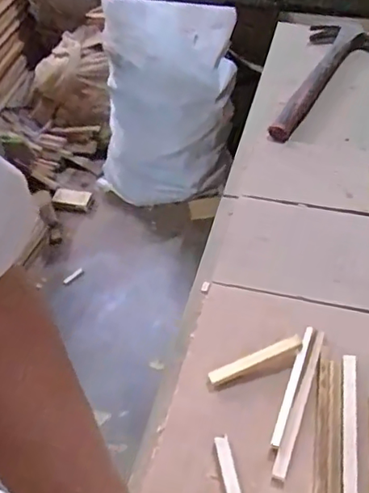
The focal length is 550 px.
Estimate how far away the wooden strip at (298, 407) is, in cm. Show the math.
Endpoints: (319, 332), (276, 481)
Actual size ≈ 16.5 cm
Size in the image = √((319 - 276)² + (481 - 332)²) = 155 px
Depth = focal length · actual size / size in the image = 550 · 16.5 / 155 = 58.5 cm
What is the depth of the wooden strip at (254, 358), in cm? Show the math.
Endpoints: (208, 381), (301, 341)
Actual size ≈ 11.2 cm
Size in the image = √((301 - 208)² + (381 - 341)²) = 101 px
Depth = focal length · actual size / size in the image = 550 · 11.2 / 101 = 61.0 cm
